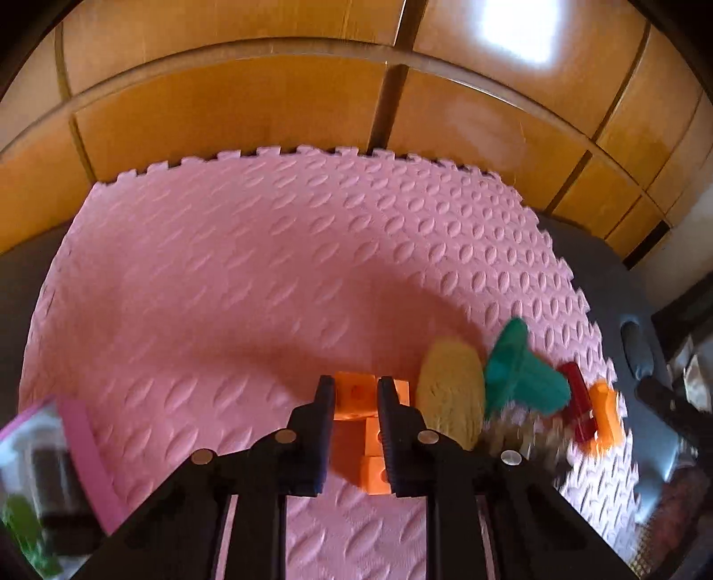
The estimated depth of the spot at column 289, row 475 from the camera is 7.1 centimetres.
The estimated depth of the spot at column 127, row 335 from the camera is 13.7 centimetres.
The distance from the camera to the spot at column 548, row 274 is 25.0 centimetres.
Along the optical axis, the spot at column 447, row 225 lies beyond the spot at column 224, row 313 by 8.6 centimetres.
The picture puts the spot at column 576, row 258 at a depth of 31.2 centimetres.
